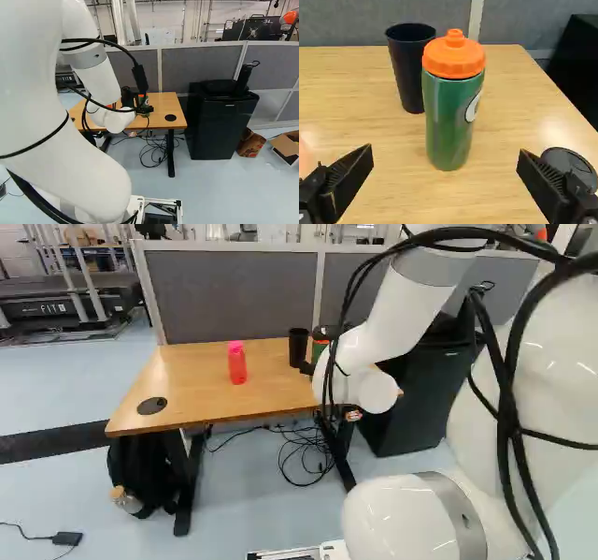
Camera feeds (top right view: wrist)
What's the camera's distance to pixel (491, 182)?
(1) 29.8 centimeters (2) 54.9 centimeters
(1)
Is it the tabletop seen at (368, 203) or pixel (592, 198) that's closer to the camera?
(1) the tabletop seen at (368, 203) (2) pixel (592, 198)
(2)
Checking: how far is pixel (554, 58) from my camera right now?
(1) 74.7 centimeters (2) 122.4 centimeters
(1)
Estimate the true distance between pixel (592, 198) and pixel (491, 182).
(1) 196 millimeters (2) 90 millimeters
(1)
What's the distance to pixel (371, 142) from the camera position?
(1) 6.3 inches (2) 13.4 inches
(2)
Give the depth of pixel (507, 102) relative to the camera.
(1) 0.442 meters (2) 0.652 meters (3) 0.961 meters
(1)
